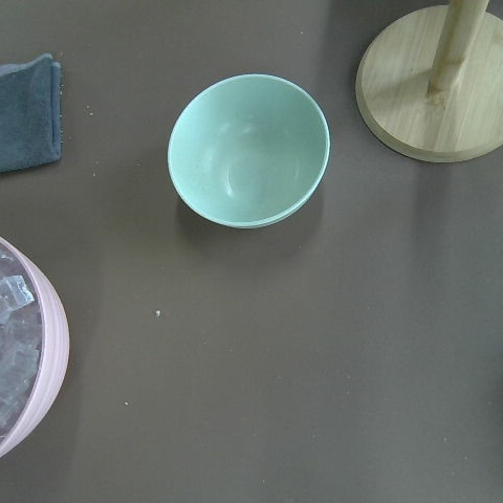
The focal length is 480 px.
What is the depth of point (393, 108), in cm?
42.9
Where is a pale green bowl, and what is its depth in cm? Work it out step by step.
Location: (249, 141)
Opposite edges: (168, 150), (328, 150)
Span in the image = 328 - 168 = 160 px
Real span ≈ 13.4 cm
Depth = focal length × real span / span in the image = 480 × 13.4 / 160 = 40.2 cm
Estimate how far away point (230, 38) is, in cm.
49.5
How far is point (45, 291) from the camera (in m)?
0.373
